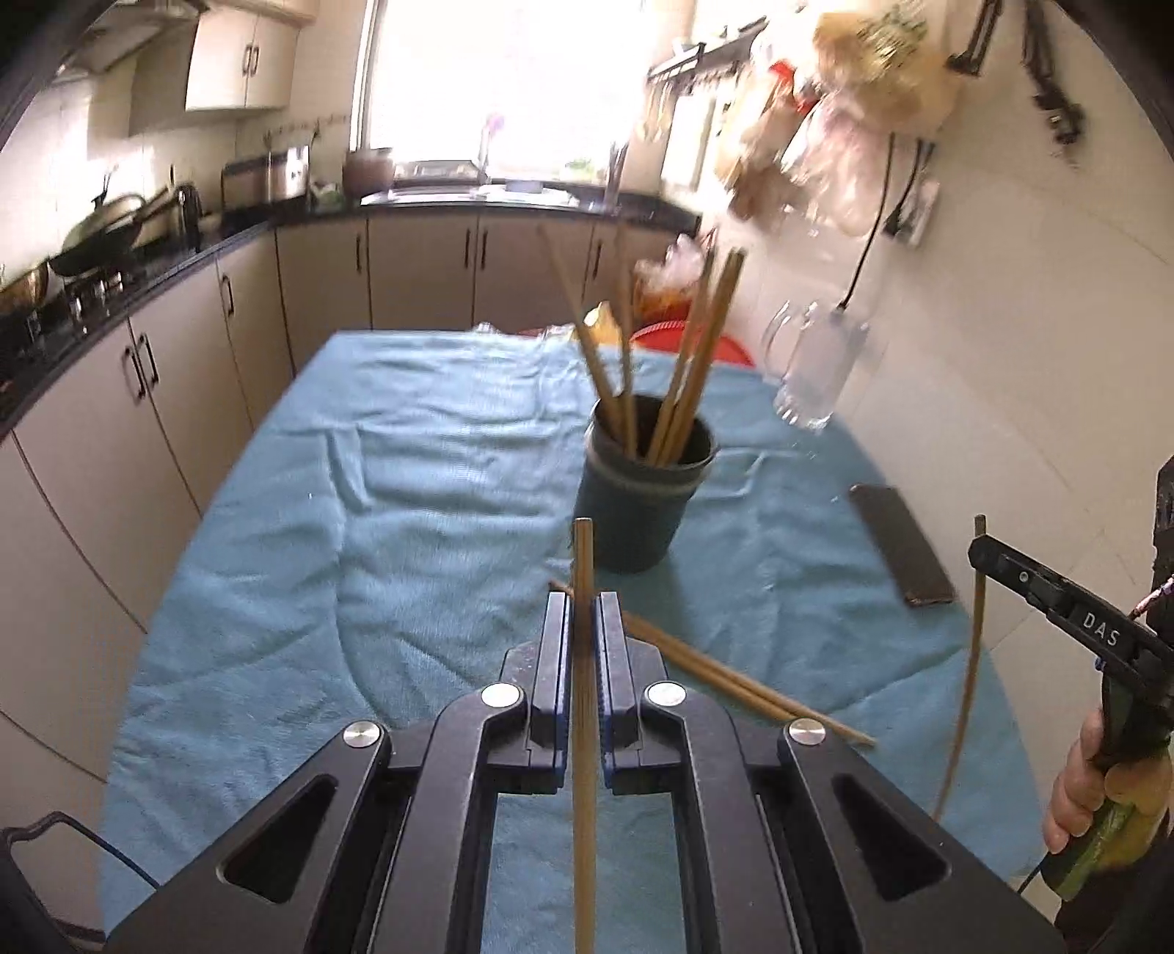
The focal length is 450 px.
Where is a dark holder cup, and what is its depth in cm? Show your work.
Position in the image: (633, 501)
Edges: (585, 461), (685, 508)
Apparent span = sqrt((685 - 585)^2 + (508 - 461)^2) = 110 px
Physical span: about 6.9 cm
Distance = focal length * physical span / apparent span = 450 * 6.9 / 110 = 28.2 cm
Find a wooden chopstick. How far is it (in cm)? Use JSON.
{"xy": [760, 697], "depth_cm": 24.9}
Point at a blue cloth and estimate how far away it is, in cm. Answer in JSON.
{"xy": [381, 544], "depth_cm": 29.3}
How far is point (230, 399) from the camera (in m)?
1.02
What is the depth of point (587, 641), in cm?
12.3
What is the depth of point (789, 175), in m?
0.58
